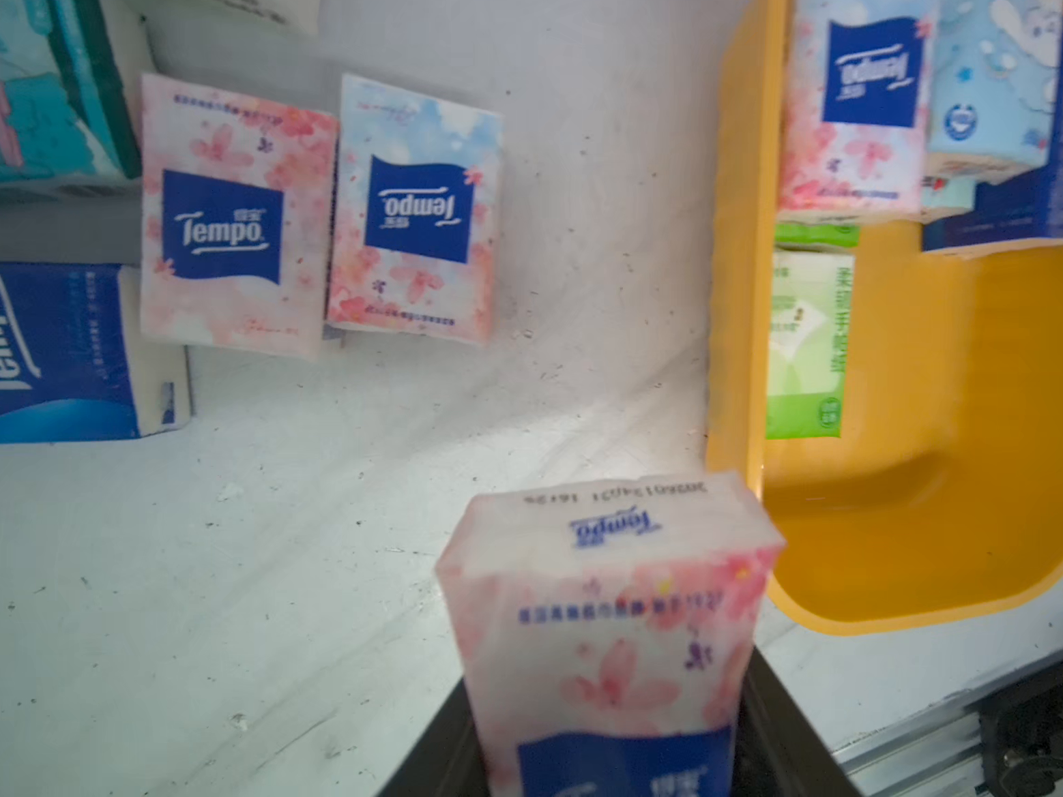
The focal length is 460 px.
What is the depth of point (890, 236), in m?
0.21
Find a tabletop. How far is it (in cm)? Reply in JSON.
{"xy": [280, 581], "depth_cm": 18.4}
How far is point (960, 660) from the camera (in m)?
0.27
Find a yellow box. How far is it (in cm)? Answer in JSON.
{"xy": [991, 474], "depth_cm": 21.3}
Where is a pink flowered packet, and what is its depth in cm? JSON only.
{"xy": [607, 639], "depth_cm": 6.0}
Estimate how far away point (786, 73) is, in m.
0.14
